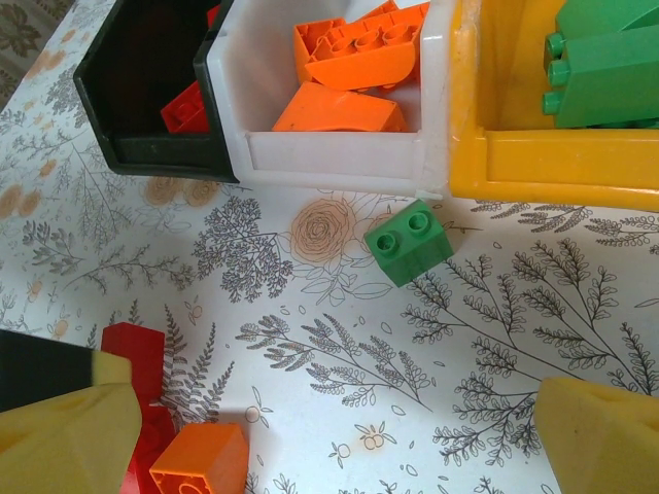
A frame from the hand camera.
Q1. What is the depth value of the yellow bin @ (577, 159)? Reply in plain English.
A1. The yellow bin @ (577, 159) lies at roughly 5.7 inches from the camera.

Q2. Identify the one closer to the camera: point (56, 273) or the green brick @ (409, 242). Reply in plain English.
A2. Of point (56, 273) and the green brick @ (409, 242), the one in front from the camera's view is the green brick @ (409, 242).

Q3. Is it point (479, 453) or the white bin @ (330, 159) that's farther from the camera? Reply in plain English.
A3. When point (479, 453) and the white bin @ (330, 159) are compared by camera distance, the farther is the white bin @ (330, 159).

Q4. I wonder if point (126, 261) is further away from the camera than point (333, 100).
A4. Yep.

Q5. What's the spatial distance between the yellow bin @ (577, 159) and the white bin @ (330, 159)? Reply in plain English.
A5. The 3D distance between the yellow bin @ (577, 159) and the white bin @ (330, 159) comes to 4.1 inches.

